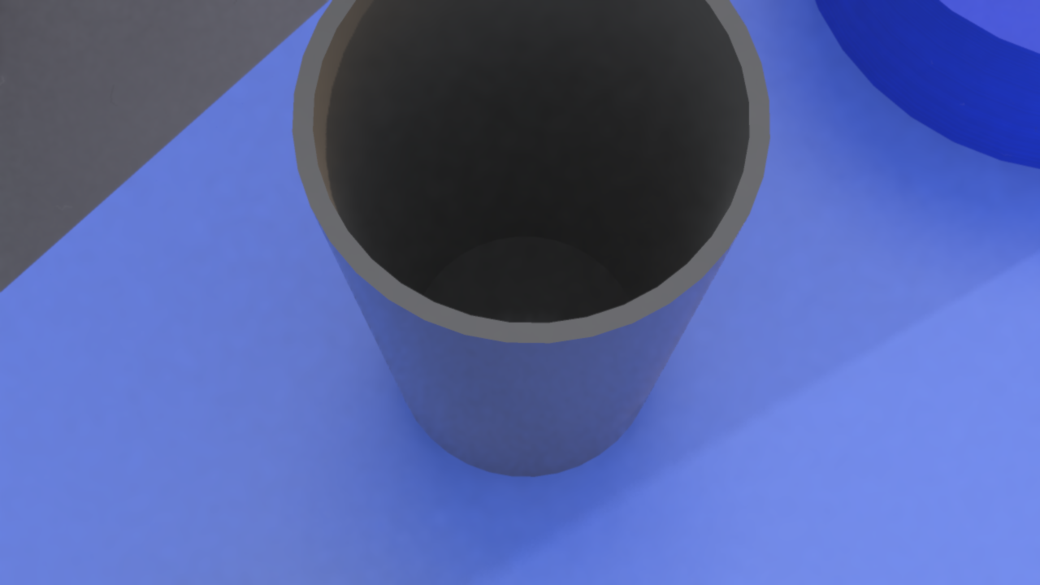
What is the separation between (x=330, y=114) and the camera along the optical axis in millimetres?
385

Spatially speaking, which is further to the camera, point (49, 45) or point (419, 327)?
point (49, 45)

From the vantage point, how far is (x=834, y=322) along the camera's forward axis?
0.481 m

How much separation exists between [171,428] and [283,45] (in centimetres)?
8.0

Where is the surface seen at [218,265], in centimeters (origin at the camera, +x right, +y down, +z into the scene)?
(-5.7, -0.5, 48.4)

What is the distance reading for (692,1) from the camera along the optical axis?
382mm

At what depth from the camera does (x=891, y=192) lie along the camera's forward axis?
0.490 meters

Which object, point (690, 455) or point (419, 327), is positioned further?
point (690, 455)

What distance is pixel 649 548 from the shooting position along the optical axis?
0.467 m

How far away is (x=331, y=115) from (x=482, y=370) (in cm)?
4.5

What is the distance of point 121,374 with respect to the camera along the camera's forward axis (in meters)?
0.477

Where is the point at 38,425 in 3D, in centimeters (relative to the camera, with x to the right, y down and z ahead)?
(-8.9, 2.5, 47.4)

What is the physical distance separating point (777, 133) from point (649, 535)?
0.084 metres

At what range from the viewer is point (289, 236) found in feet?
1.595

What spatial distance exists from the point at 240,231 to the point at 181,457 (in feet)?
0.149

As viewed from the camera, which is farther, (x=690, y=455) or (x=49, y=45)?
(x=49, y=45)

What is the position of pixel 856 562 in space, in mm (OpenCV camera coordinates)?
(61, 49, 466)

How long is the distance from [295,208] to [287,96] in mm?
23

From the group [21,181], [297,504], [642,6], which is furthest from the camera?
[21,181]

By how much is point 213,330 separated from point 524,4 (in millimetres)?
109

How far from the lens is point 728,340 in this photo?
18.90 inches

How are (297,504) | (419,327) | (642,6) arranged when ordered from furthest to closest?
(297,504), (642,6), (419,327)

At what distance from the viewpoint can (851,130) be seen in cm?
49.4
